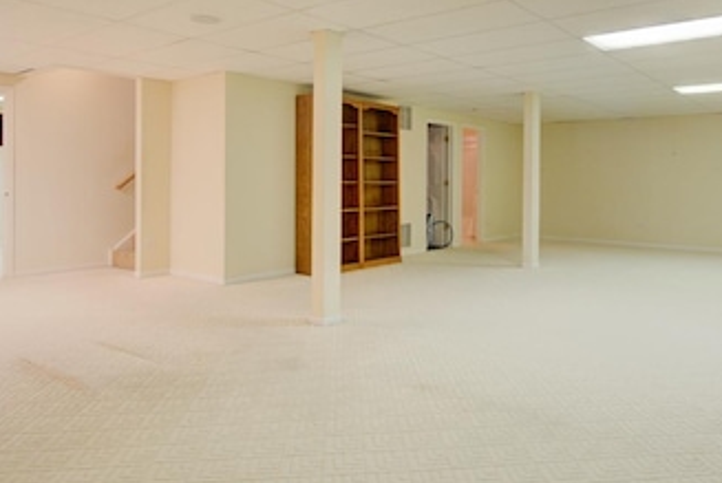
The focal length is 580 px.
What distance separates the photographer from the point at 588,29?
4.58m

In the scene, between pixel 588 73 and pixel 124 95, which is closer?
pixel 588 73

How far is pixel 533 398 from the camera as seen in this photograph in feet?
10.7

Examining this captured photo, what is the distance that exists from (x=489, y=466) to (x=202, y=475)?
119cm

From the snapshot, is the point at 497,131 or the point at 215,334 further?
the point at 497,131

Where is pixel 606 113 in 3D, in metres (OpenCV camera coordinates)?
(4.36, -2.31, 10.12)

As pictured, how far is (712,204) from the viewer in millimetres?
9918

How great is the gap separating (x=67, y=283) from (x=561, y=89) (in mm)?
6672

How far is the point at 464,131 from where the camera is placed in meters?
11.4

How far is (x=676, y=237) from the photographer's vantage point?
10.4 metres

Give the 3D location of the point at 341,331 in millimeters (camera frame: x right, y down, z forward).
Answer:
(-156, 698, 4672)

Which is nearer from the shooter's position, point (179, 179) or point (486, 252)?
point (179, 179)

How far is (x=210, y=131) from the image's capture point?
685 cm

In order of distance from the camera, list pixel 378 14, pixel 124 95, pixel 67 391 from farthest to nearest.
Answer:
pixel 124 95 → pixel 378 14 → pixel 67 391

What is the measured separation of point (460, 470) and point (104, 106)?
7.41 meters

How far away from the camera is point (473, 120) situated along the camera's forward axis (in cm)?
1079

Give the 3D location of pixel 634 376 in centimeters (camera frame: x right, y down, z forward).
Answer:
(169, 81, 362)

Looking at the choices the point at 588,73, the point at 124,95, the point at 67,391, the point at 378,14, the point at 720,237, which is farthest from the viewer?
the point at 720,237

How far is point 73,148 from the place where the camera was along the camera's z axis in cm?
774

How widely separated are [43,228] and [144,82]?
2294 mm

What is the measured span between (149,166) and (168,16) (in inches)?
130

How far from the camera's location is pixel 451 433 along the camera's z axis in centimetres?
284

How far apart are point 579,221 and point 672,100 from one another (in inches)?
136
